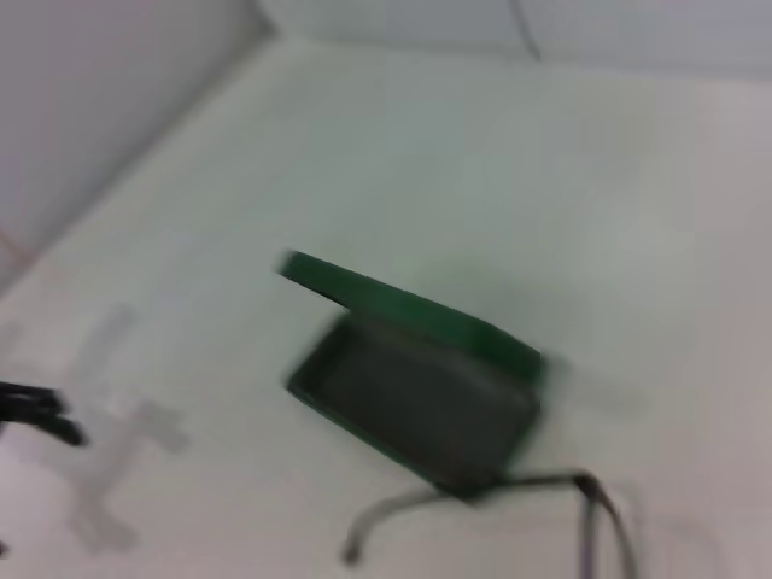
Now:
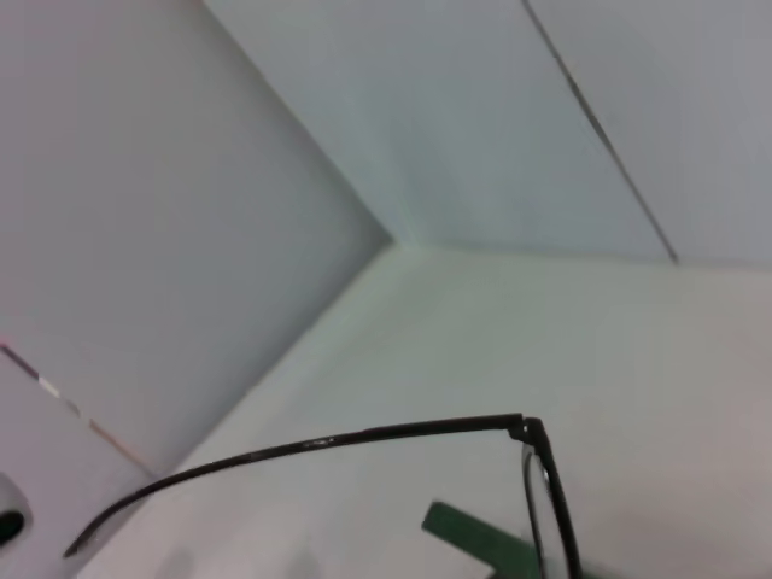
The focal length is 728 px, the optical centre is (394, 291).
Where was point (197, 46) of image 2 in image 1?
out of view
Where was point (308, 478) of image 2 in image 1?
[187, 257]
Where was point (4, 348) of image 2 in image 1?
out of view
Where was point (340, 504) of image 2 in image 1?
[218, 278]
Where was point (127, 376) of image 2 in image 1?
out of view
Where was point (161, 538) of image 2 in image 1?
[43, 315]
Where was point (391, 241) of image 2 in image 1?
[275, 32]
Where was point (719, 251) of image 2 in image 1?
[571, 47]
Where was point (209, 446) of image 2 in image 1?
[87, 233]
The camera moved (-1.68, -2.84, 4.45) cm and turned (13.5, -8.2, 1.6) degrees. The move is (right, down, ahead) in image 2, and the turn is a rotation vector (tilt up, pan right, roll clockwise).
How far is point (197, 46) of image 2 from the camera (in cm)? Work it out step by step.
In image 1: out of view, so can't triangulate
Depth ≈ 74.3 cm
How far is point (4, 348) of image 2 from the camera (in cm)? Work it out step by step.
In image 1: out of view, so can't triangulate
Depth ≈ 67.9 cm
